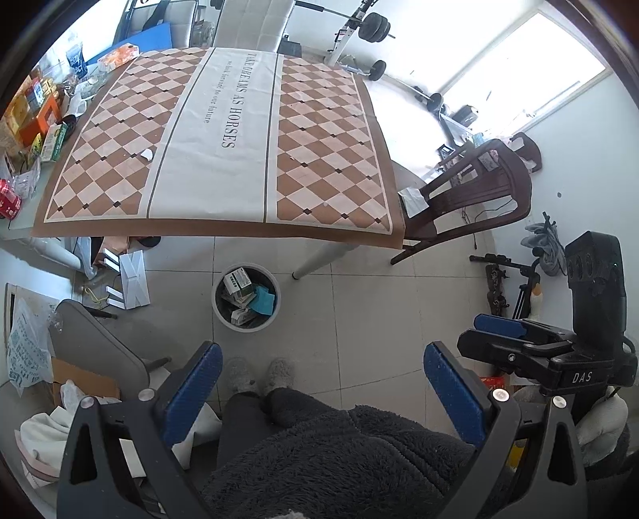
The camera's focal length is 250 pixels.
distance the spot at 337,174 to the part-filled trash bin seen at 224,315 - 61.0 cm.
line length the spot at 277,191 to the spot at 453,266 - 164.7 cm.
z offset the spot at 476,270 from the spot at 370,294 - 47.6 cm.
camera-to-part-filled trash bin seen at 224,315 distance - 81.5 cm.
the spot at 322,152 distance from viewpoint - 52.6 cm.
